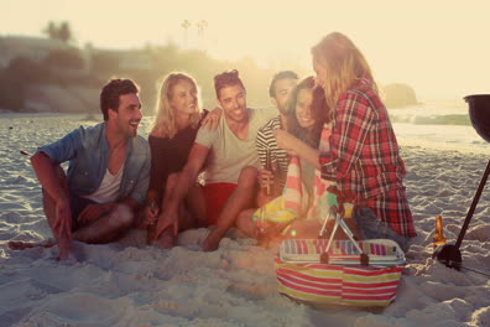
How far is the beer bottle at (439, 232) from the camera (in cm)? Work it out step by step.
Edge pixels: (437, 215), (437, 248)
Actual span ~ 25.3 cm
Span in the image = 248 - 215 = 33 px
Focal length ~ 500 px
Distance = focal length * actual span / span in the image = 500 * 25.3 / 33 = 383.3 cm
